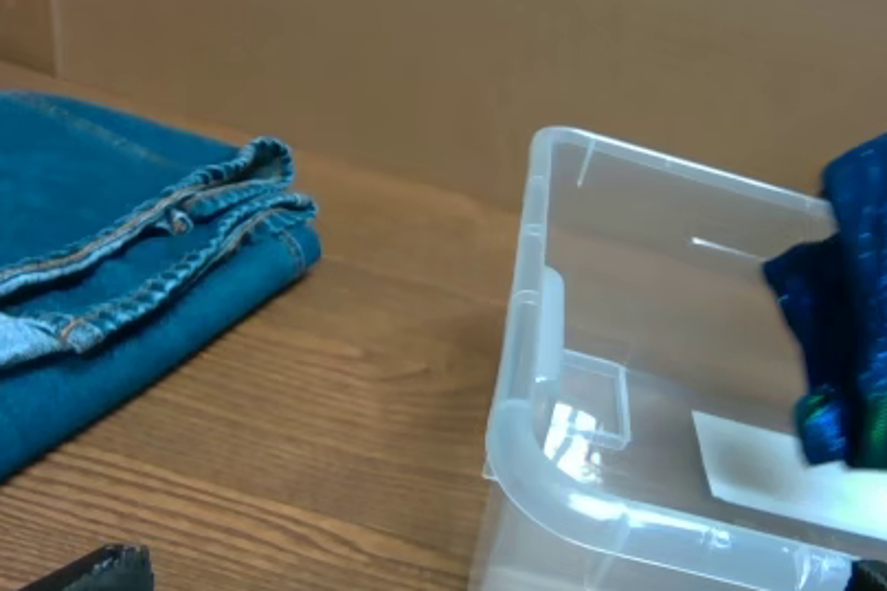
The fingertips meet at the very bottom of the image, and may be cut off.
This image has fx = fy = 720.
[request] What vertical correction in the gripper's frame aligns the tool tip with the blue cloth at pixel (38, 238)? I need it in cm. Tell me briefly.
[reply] Go 4 cm down.
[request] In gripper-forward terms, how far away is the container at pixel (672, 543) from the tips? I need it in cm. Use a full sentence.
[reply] The approach-axis offset between the TCP and the container at pixel (672, 543) is 5 cm.
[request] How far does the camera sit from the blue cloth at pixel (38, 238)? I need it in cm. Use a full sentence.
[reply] The blue cloth at pixel (38, 238) has a depth from the camera of 34 cm.
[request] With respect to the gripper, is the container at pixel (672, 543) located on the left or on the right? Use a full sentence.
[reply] In this image, the container at pixel (672, 543) sits on the gripper's right.
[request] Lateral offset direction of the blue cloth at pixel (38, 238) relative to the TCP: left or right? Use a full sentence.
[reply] For alignment with the blue cloth at pixel (38, 238), the direction of travel is left.
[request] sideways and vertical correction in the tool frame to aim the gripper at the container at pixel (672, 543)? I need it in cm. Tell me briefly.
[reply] Move the gripper 4 cm right and 4 cm down.
